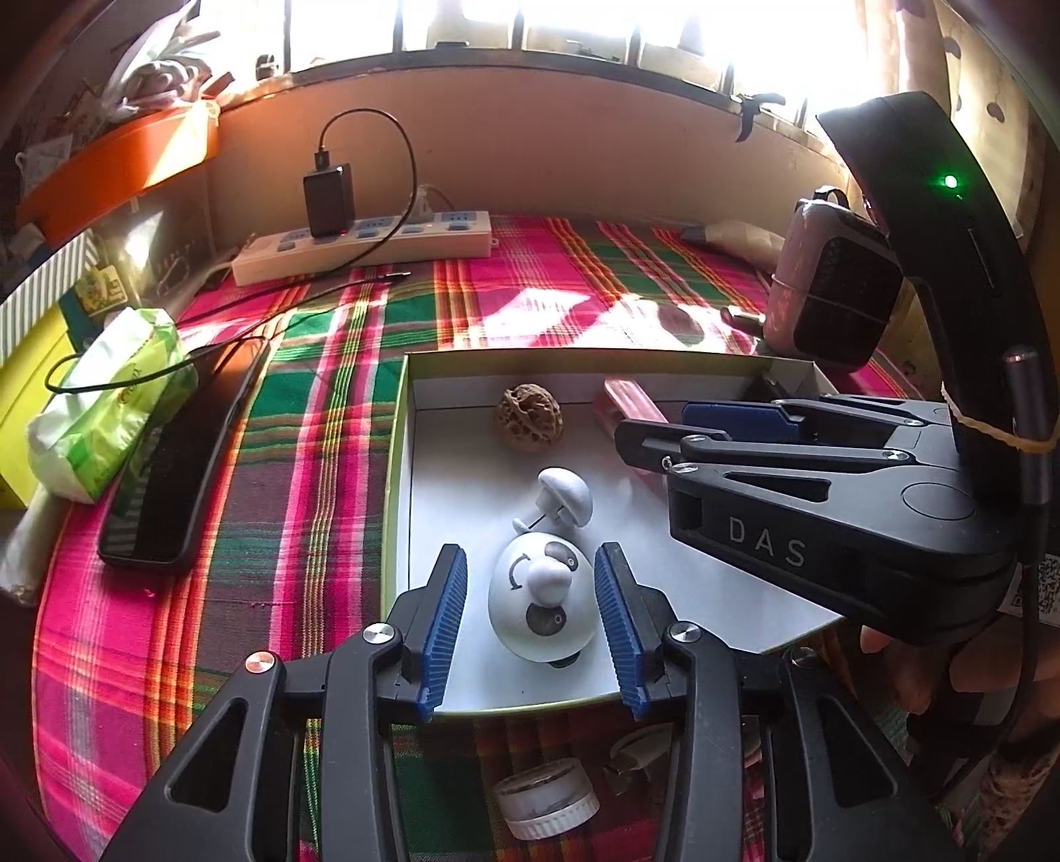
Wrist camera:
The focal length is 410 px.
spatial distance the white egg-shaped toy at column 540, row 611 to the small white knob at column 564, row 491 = 4.4 cm
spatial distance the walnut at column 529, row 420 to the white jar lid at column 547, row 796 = 13.6 cm
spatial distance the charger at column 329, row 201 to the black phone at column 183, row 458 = 25.7 cm
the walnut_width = 2.7 cm
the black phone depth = 15.5 cm
